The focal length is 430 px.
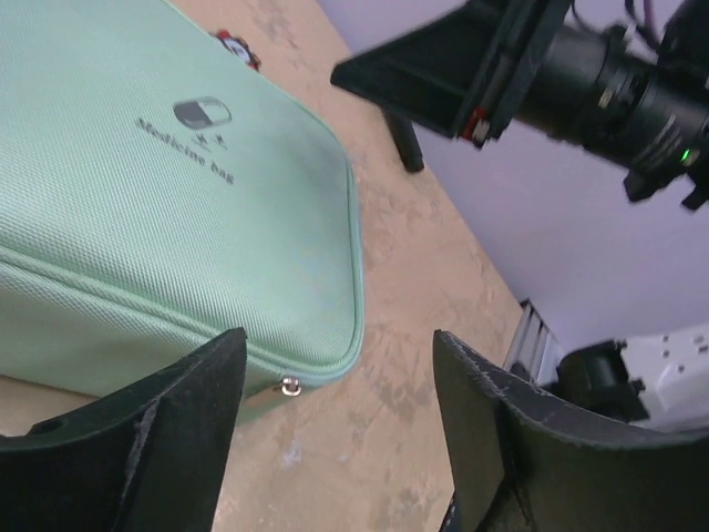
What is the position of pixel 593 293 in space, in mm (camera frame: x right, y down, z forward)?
(395, 40, 731)

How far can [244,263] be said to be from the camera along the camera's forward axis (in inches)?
8.35

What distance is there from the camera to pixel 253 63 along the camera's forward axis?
0.467 metres

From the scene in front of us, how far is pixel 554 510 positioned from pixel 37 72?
9.22 inches

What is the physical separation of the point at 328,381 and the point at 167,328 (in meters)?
0.084

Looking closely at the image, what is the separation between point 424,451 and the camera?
1.291ft

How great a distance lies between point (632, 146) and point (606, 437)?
226 mm

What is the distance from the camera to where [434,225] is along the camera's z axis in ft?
2.145

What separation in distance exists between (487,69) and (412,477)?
318mm

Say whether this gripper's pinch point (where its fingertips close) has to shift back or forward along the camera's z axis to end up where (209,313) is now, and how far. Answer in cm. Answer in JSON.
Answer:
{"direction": "forward", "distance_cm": 4.0}

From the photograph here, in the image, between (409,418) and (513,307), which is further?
(513,307)

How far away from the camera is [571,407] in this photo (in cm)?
8.5

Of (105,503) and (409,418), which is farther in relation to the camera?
(409,418)

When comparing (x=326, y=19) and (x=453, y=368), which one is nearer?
(x=453, y=368)

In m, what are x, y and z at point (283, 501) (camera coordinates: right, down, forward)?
(-0.050, 0.148, 0.274)

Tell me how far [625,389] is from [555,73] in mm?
338

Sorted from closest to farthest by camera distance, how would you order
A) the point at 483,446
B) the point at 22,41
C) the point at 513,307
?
the point at 483,446, the point at 22,41, the point at 513,307

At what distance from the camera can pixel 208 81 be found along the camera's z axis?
257 mm

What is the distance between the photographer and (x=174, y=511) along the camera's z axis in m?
0.089

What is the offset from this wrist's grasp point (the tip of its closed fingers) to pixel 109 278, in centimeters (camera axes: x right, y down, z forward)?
(-9.0, -2.1, 1.9)

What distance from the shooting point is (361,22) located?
757 millimetres

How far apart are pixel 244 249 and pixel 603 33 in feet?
0.728

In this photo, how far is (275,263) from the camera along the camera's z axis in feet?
0.742

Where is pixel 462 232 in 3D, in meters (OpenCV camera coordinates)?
(0.170, -0.063, 0.727)

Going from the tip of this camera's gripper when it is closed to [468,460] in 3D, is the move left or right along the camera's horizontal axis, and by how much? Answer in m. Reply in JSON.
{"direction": "right", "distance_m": 0.033}

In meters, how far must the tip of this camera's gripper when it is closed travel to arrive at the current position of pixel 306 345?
0.073

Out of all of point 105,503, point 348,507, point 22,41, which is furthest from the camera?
point 348,507
